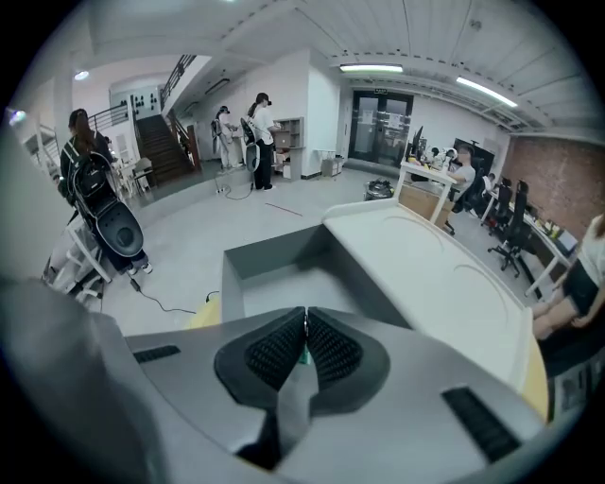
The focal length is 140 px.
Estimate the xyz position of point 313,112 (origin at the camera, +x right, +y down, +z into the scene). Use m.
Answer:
(0.129, -2.522, 2.305)

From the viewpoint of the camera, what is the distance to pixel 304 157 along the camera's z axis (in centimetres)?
276.5

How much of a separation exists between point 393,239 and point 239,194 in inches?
105.01

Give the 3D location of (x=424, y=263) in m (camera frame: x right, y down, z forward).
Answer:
(0.109, 0.023, 0.108)

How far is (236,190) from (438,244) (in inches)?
115.50

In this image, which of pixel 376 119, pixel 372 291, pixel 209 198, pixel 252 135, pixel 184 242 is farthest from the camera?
pixel 376 119

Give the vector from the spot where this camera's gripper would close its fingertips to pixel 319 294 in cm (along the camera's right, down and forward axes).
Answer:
(2.1, 1.3, 5.4)

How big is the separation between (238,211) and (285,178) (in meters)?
1.618

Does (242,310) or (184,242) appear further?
(184,242)

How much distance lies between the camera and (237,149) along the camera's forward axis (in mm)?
3309

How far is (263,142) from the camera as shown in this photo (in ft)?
6.250

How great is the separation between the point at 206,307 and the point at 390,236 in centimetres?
22.5

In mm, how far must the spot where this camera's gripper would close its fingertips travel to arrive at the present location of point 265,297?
67

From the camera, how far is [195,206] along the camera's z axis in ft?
6.545

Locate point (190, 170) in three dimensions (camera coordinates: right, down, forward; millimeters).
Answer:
(-3314, -1920, 3171)

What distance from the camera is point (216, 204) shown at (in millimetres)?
2014

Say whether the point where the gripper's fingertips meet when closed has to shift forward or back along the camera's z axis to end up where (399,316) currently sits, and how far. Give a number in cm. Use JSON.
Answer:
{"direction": "back", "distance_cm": 2.1}

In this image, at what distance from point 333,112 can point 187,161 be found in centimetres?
412.5

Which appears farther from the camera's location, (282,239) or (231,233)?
(231,233)

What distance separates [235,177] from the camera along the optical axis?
262.5cm

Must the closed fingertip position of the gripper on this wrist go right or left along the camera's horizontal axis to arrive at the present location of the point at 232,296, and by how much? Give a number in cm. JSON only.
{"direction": "left", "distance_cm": 6.3}

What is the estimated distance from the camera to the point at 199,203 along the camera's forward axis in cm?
207.8

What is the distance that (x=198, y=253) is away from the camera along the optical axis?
1169 mm

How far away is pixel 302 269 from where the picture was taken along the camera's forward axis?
183 millimetres

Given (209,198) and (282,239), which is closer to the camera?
(282,239)

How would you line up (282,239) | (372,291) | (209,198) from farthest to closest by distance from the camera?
1. (209,198)
2. (282,239)
3. (372,291)

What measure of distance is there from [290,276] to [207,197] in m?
2.905
